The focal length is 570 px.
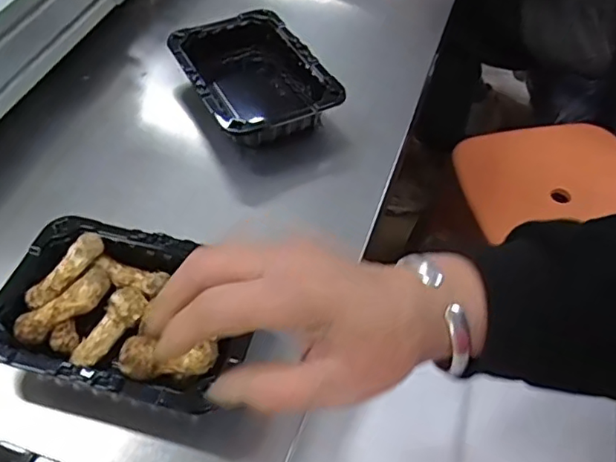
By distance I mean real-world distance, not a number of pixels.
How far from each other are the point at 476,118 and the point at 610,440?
1.07m

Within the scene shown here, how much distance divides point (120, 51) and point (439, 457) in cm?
57.1

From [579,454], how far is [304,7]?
0.62 meters

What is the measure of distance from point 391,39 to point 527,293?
50.3cm

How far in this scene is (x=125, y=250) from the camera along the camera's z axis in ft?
1.47

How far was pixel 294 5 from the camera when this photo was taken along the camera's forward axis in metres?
0.77

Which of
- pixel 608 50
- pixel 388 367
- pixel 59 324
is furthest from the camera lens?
pixel 608 50

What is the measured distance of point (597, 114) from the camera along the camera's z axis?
2.922 ft

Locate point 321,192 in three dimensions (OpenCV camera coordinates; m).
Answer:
(0.013, -0.036, 0.543)

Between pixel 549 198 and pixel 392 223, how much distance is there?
0.41 meters

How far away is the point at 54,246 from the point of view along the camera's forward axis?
444 mm

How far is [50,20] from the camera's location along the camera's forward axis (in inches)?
22.61

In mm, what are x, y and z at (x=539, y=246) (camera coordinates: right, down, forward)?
(133, 9, 330)

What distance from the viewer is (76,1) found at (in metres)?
0.60

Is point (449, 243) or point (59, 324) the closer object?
point (59, 324)

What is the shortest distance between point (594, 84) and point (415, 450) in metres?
0.70

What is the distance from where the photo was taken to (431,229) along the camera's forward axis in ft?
3.78

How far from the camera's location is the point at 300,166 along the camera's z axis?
1.818 feet

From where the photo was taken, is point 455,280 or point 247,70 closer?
point 455,280

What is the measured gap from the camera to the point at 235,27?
60.0cm

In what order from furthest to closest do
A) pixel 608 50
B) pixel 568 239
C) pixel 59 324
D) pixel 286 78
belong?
pixel 608 50 > pixel 286 78 > pixel 59 324 > pixel 568 239

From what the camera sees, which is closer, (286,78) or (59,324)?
(59,324)

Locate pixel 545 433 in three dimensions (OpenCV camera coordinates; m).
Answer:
(0.160, 0.136, 0.387)
